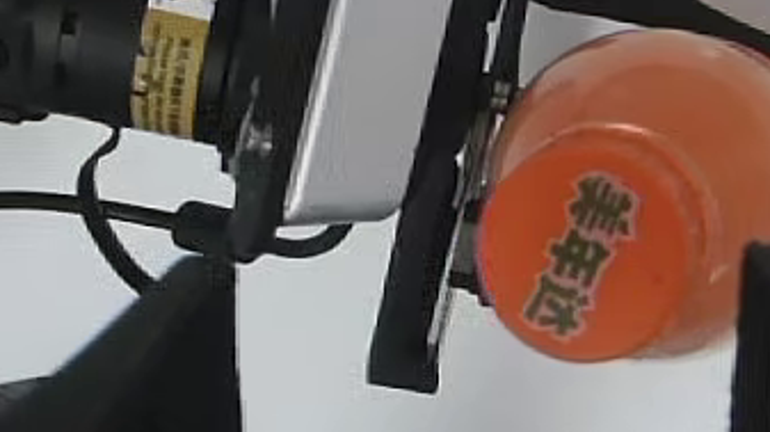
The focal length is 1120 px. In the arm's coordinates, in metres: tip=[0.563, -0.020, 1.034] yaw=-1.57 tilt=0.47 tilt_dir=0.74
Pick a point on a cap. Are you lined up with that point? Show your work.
Cap: pixel (592, 243)
Going straight down, the gripper lands at: (552, 281)
Offset right in the image ≈ 0.005 m
Offset up in the image ≈ 0.006 m
Image right, in the arm's axes = (cos(yaw), sin(yaw)) = (cos(-1.57), sin(-1.57)) = (0.001, -1.000)
Image up, in the arm's axes = (-sin(yaw), cos(yaw)) = (1.000, 0.001)
Move = offset right · image right + offset up · image up = 0.005 · (0.001, -1.000) + 0.006 · (1.000, 0.001) = (0.006, -0.005) m
Goal = tip + move = (0.563, -0.020) + (0.006, -0.005) = (0.569, -0.025) m
Length of the move = √(0.006² + (-0.005)²) = 0.008 m
Lined up (within 0.02 m)? 0.008 < 0.02, so yes
